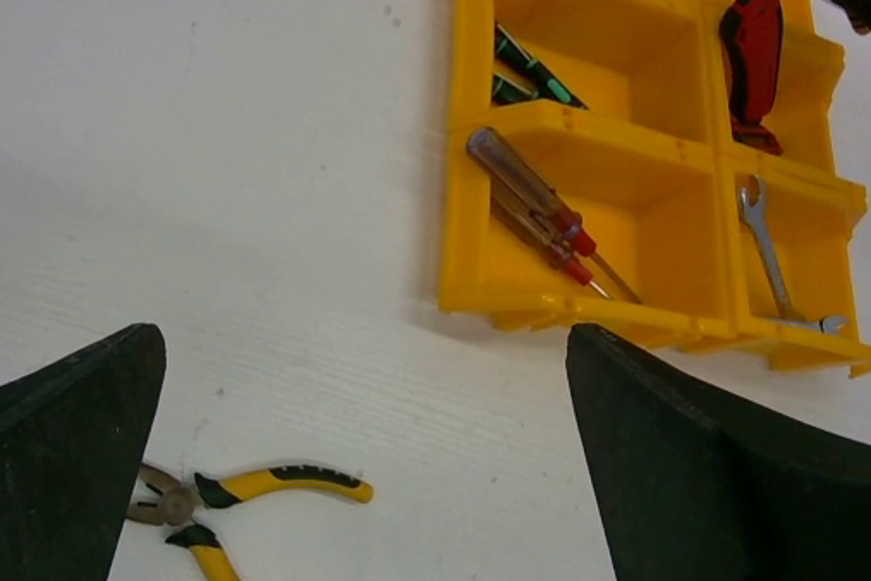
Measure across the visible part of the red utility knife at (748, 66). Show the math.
Physical span: about 3.6 cm
Edge pixels: (730, 66), (779, 66)
Apparent span = 779 - 730 = 49 px
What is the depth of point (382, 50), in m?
0.468
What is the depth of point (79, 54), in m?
0.397
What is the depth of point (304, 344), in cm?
39.4
